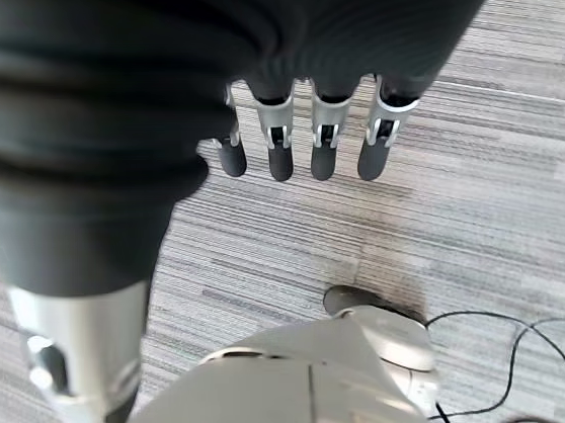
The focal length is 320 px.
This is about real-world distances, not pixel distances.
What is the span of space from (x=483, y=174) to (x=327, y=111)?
51.9cm

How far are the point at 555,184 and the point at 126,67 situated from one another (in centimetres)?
67.6

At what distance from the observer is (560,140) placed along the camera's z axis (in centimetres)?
53.6

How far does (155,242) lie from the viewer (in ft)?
0.227

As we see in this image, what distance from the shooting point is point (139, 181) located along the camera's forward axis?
0.185 ft

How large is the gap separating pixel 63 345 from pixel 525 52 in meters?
0.730

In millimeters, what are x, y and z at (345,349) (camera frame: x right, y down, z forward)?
(34, 74, 167)

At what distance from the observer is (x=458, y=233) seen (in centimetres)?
55.2

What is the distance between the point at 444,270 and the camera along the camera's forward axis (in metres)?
0.553

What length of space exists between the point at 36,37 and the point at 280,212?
22.30 inches

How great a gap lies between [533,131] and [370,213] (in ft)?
0.965

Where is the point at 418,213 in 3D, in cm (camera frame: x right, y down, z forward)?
(23.9, 0.3, 56.5)

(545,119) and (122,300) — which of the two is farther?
(545,119)

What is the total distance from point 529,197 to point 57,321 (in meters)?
0.659

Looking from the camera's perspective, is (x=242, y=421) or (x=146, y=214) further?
(x=242, y=421)

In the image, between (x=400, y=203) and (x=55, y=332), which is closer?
(x=55, y=332)

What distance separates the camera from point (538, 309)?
0.526 metres

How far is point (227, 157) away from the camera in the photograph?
179mm

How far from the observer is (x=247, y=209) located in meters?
0.620

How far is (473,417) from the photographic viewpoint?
1.761 ft

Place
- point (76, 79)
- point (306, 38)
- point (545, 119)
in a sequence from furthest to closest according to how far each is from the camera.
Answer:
point (545, 119) → point (306, 38) → point (76, 79)

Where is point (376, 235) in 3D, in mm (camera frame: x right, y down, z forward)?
(168, 43, 575)

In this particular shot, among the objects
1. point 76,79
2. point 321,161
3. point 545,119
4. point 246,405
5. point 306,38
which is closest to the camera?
point 76,79
